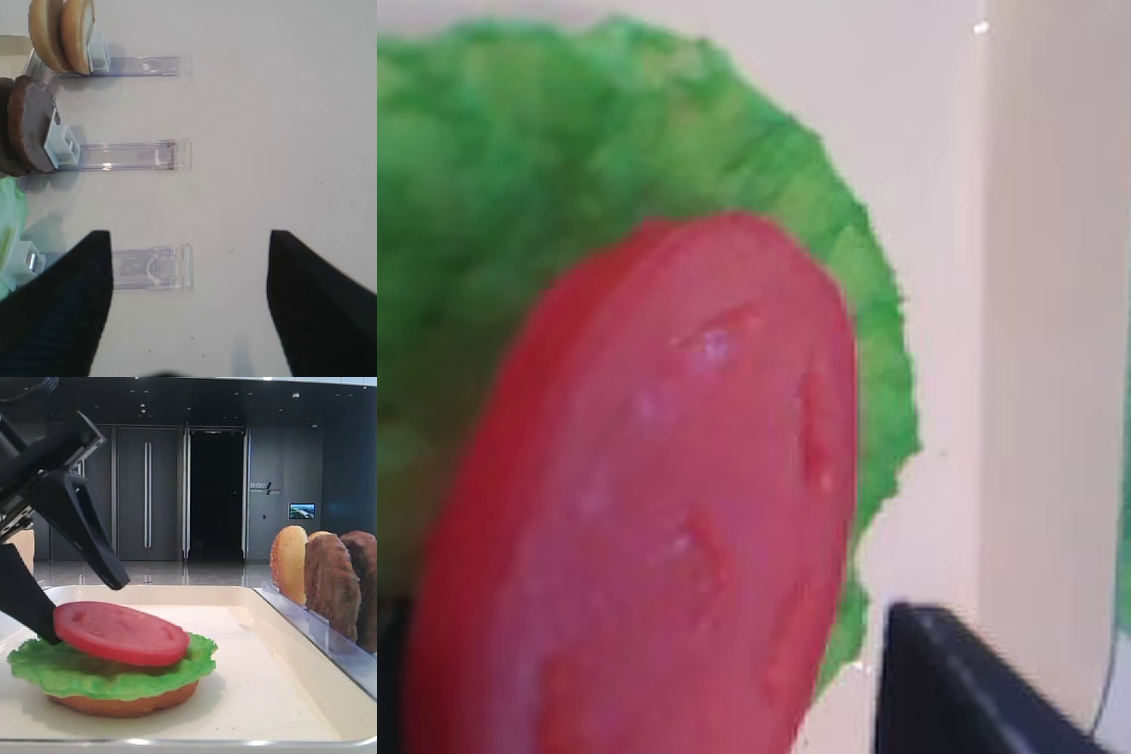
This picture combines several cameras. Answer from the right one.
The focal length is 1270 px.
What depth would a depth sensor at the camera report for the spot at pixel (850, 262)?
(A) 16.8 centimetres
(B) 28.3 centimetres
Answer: A
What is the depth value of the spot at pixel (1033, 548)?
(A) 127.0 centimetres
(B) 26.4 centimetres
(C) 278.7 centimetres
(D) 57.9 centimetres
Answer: B
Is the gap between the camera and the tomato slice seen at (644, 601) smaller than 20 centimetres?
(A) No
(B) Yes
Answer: B
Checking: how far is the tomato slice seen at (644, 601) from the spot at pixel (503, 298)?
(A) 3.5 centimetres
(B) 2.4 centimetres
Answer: A
